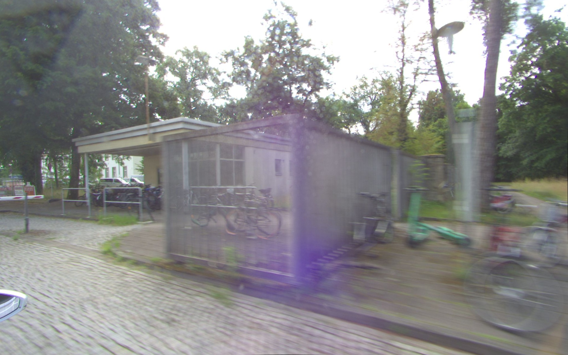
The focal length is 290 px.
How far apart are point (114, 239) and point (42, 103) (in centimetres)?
1505

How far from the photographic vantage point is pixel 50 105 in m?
15.4

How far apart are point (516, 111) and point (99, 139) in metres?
43.9

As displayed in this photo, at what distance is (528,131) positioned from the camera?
3708 centimetres

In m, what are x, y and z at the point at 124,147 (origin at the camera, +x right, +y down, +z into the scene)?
(-8.18, -1.77, 14.91)

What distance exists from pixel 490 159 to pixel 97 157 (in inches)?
1822

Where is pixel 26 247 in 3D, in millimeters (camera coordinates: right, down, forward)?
(-5992, 1448, 6742)

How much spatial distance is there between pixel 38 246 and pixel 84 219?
5.09m

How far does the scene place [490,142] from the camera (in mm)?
8626

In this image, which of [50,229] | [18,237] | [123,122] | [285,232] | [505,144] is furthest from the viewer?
[505,144]

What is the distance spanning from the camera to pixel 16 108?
1736 centimetres

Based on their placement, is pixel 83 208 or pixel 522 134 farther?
pixel 522 134

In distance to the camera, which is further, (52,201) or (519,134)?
(519,134)

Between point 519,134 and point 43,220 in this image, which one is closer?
point 43,220

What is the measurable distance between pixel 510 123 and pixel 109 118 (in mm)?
45204

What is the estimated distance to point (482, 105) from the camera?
8.85 metres

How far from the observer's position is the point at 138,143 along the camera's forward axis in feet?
45.5

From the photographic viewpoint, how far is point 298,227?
320 inches

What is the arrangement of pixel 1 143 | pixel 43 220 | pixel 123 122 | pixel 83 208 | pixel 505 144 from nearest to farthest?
pixel 43 220 < pixel 83 208 < pixel 123 122 < pixel 1 143 < pixel 505 144

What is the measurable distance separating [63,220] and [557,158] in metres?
46.8

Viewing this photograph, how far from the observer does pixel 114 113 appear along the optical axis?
19286 mm

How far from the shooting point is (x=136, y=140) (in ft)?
45.8

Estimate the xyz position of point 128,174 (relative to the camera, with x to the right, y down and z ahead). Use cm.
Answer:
(-3240, -157, 6050)
